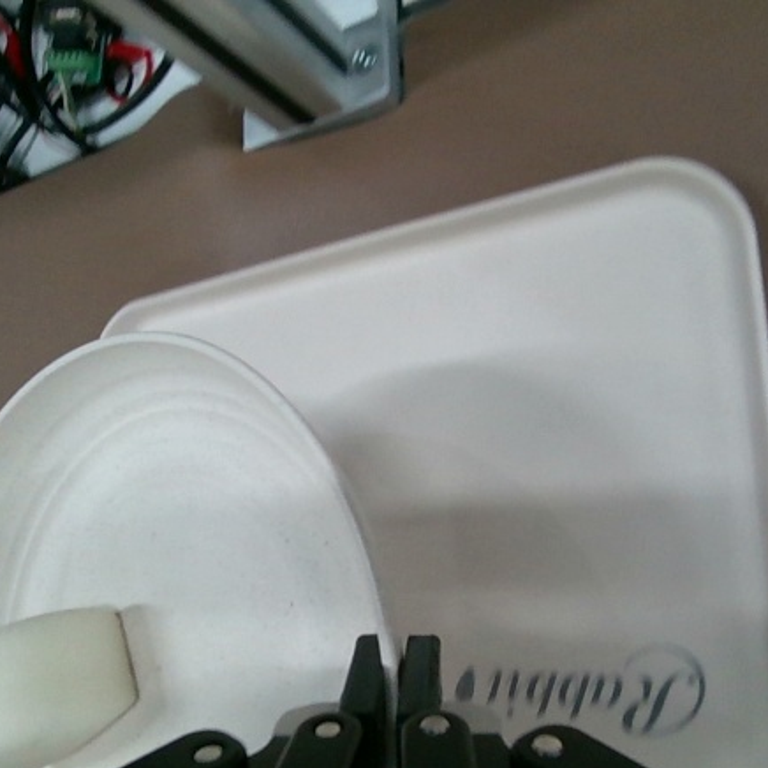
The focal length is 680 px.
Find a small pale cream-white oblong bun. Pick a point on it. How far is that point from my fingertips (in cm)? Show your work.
Where the fingertips would meet: at (398, 673), depth ~ 16.4 cm
Small pale cream-white oblong bun: at (22, 696), depth ~ 19.1 cm
Forward = object depth - fingertip depth = 19.1 - 16.4 = 2.7 cm
Right of the fingertips ~ -10.8 cm
Down from the fingertips ~ 1.7 cm
Straight-line distance = sqrt(forward**2 + right**2 + down**2) = sqrt(2.7**2 + (-10.8)**2 + 1.7**2) = 11.3 cm
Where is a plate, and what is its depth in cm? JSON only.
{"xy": [147, 483], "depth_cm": 21.4}
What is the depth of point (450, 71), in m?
0.28
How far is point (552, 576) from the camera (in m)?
0.23
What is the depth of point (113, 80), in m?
0.38
